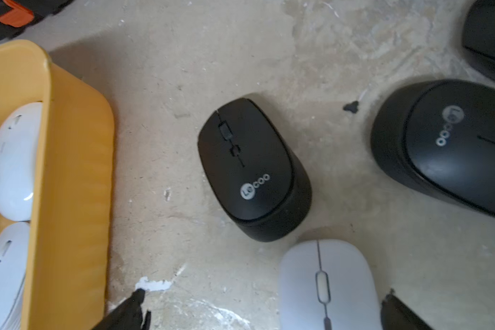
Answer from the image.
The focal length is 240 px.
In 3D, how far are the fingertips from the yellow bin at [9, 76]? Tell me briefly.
roughly 28.5 cm
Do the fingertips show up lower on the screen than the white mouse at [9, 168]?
yes
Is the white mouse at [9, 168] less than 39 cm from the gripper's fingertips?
yes
